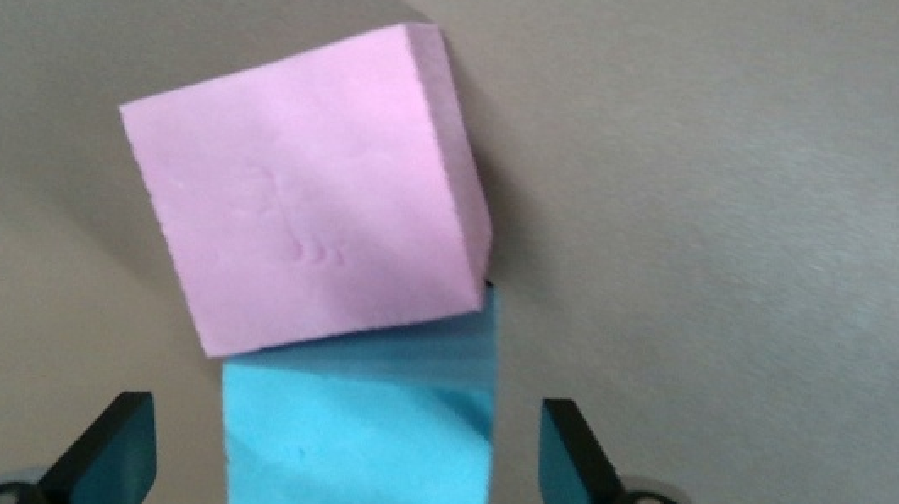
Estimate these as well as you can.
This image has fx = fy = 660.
Is 5cm more than the distance from the fingertips to the pink block at <308, 186>?
=> nope
distance left right from fingers to the light blue block at <359, 457>? I need it in cm.
=> The side-to-side move that centers the gripper on the light blue block at <359, 457> is 0.4cm to the right.
